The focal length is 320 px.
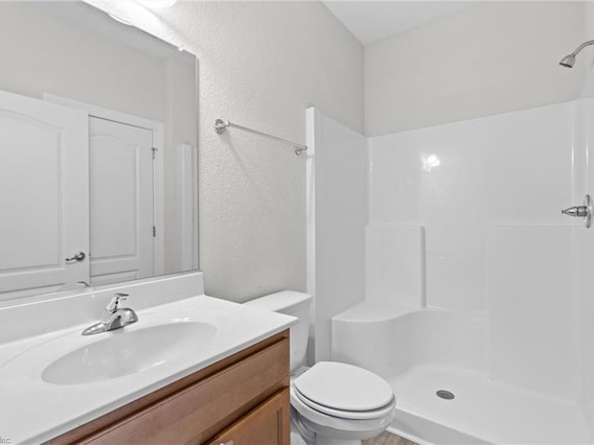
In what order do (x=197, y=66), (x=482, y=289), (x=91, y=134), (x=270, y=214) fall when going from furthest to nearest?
(x=482, y=289), (x=270, y=214), (x=197, y=66), (x=91, y=134)

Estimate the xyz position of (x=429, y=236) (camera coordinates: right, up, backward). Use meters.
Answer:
(0.94, -0.10, -2.22)

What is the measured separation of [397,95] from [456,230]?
112 cm

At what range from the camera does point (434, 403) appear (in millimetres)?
1775

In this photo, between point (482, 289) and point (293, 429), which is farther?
point (482, 289)

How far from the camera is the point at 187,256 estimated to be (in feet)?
4.01

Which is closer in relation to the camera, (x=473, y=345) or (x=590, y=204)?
(x=590, y=204)

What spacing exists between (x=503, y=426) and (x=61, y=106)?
2.27 meters

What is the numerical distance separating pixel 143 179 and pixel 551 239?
2.13 m

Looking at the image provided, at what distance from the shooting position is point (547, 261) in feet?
5.88

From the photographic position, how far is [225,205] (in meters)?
1.37

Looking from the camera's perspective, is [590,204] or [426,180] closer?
[590,204]

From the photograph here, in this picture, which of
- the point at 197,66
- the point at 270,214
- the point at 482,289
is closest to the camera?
the point at 197,66

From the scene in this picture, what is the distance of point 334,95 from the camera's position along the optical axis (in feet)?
7.14

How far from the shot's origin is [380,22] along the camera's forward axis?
2262mm

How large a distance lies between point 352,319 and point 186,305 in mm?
1182

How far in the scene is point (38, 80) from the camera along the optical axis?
2.88 feet

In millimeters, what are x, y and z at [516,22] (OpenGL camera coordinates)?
(1386, 1266, -1954)

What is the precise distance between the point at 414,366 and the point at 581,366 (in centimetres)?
91

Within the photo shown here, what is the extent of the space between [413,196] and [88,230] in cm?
198

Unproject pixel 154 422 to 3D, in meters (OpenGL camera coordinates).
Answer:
(-0.27, -0.37, -0.60)

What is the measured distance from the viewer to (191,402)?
2.18ft

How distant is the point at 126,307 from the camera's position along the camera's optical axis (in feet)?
3.27
